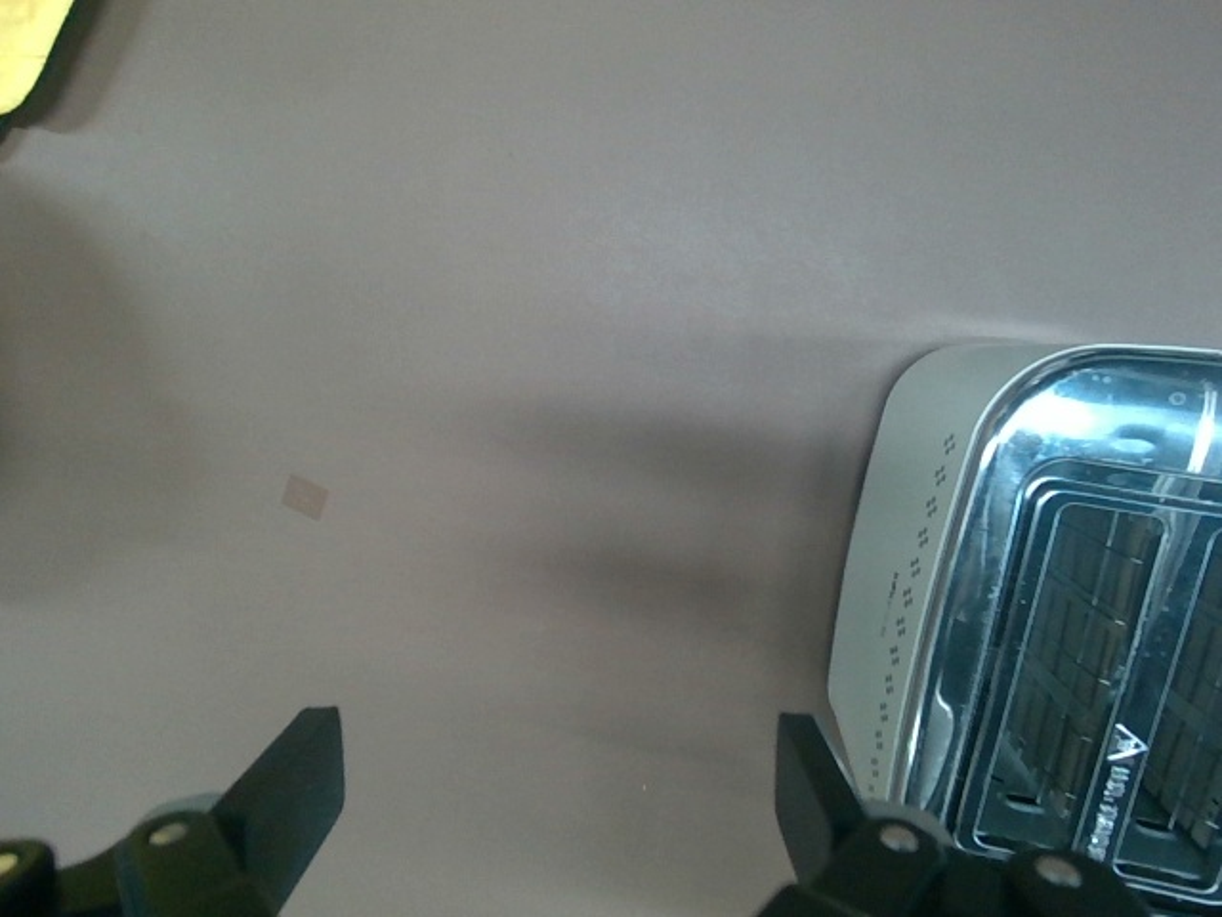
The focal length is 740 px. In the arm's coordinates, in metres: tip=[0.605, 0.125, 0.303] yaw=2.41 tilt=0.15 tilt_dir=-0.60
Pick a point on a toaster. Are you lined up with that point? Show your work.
Toaster: pixel (1007, 658)
Where the gripper would land: (664, 490)
Error right in the image ≈ 0.139 m
Error up in the image ≈ -0.029 m
Image right, in the arm's axes = (cos(yaw), sin(yaw)) = (cos(2.41), sin(2.41)) = (-0.744, 0.668)
Image up, in the arm's axes = (-sin(yaw), cos(yaw)) = (-0.668, -0.744)
Move = error right * image right + error up * image up = 0.139 * (-0.744, 0.668) + (-0.029) * (-0.668, -0.744) = (-0.084, 0.114) m
New position = tip + move = (0.605, 0.125) + (-0.084, 0.114) = (0.521, 0.239) m
Length of the move = sqrt((-0.084)^2 + 0.114^2) = 0.142 m
Lined up (within 0.02 m)? 0.142 >= 0.02, so no
